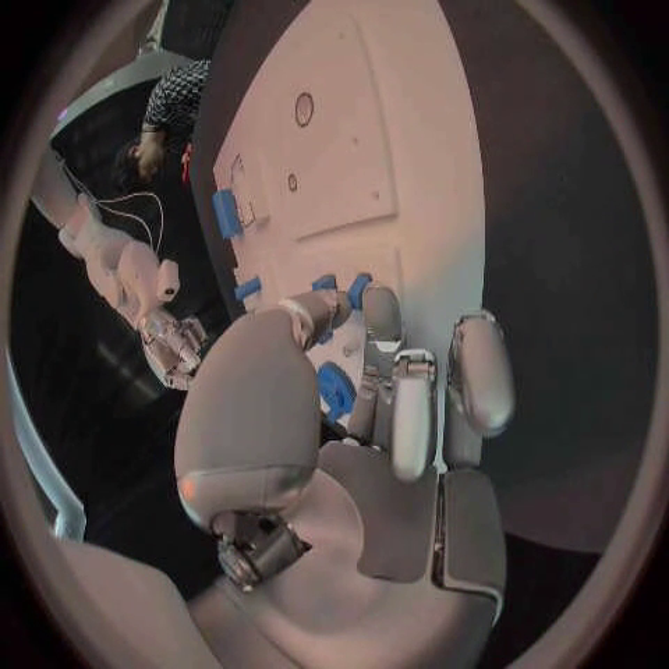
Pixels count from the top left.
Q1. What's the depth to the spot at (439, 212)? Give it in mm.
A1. Maybe 87 mm.

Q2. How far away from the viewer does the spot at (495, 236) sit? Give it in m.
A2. Approximately 0.070 m.

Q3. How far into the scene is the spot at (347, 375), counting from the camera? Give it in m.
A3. Its depth is about 0.206 m.

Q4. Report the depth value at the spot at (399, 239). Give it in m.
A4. The depth is 0.110 m.

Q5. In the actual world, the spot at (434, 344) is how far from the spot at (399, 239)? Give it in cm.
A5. Just about 6.3 cm.

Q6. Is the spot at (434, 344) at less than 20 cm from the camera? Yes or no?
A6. yes

